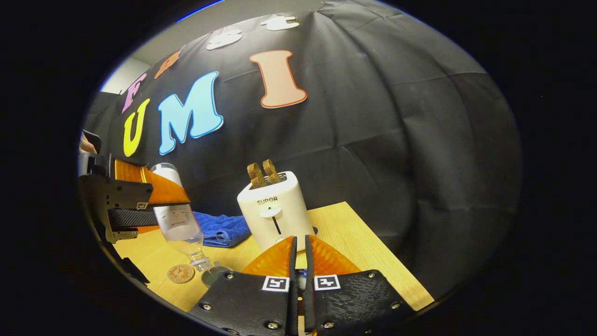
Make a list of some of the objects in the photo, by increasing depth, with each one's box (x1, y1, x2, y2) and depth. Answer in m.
- white toaster: [237, 171, 315, 252]; 0.230 m
- blue towel: [193, 211, 250, 247]; 0.324 m
- blue letter M: [158, 71, 223, 155]; 0.400 m

